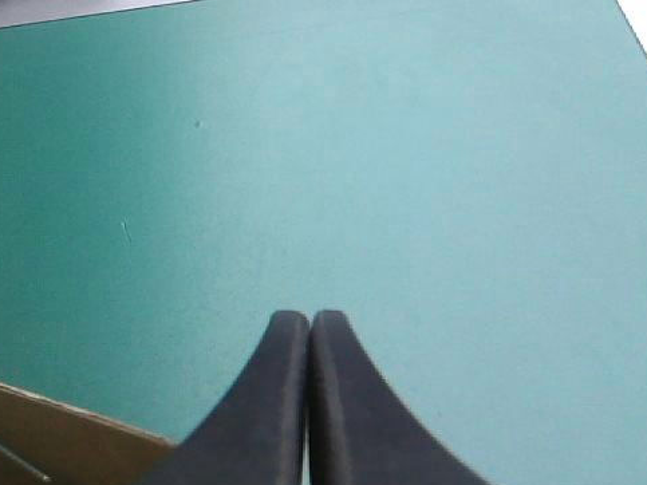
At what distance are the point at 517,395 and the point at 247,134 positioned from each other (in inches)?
9.31

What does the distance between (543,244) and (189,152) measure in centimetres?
23.3

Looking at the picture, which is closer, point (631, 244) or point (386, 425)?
point (386, 425)

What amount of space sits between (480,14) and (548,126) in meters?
0.118

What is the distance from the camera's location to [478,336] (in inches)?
14.11

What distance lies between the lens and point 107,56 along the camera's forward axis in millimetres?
504

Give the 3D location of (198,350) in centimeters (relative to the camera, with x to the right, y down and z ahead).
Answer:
(-6.9, 5.9, 36.9)

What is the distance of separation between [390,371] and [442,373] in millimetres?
26

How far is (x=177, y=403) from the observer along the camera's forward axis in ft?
1.164

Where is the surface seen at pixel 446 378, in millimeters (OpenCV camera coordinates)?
(62, 69, 348)

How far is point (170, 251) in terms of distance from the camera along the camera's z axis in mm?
405

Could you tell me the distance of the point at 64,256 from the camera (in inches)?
16.13

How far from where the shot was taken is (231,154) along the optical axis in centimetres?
44.1

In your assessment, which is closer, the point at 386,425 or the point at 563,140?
the point at 386,425

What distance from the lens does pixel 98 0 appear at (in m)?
1.360

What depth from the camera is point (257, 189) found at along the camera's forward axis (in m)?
0.423

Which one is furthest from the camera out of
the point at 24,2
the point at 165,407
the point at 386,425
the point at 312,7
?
the point at 24,2

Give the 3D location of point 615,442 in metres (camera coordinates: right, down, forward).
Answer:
(0.136, 0.092, 0.326)

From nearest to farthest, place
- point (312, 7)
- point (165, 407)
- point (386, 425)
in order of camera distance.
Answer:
1. point (386, 425)
2. point (165, 407)
3. point (312, 7)

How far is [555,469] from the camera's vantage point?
32.2cm

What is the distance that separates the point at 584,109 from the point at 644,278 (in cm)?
12.5

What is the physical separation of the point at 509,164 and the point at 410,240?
0.275 feet

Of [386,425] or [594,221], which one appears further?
[594,221]
